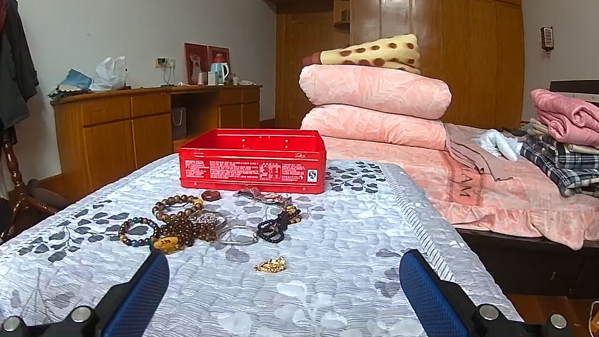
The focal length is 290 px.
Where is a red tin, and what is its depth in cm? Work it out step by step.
Location: (254, 158)
Edge pixels: (178, 157), (325, 162)
Size in the image = √((325 - 178)² + (162 - 157)²) = 147 px
Actual size ≈ 24.4 cm
Distance = focal length · actual size / size in the image = 290 · 24.4 / 147 = 48.1 cm
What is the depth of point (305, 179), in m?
0.461
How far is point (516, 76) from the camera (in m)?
2.578
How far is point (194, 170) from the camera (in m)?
0.467
